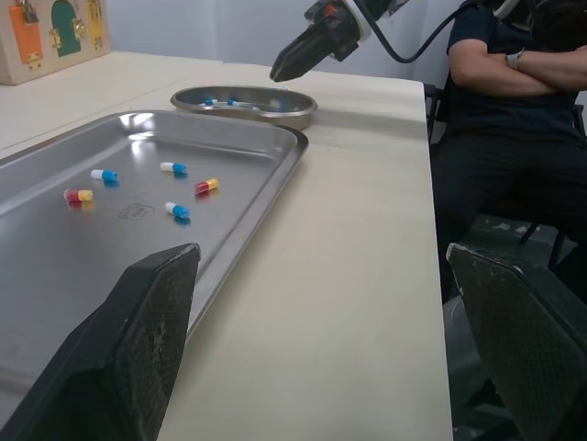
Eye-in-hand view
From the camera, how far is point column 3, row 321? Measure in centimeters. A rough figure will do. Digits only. 17
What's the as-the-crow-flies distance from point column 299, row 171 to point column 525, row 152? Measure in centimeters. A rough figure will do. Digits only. 85
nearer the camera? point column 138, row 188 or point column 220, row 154 point column 138, row 188
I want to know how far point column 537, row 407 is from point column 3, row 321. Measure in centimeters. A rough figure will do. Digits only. 21
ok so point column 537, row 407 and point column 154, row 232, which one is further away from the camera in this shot point column 154, row 232
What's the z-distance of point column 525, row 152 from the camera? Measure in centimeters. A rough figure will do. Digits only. 93
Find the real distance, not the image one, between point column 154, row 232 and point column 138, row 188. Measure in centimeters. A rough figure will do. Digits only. 7
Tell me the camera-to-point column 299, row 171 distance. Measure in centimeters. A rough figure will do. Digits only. 32
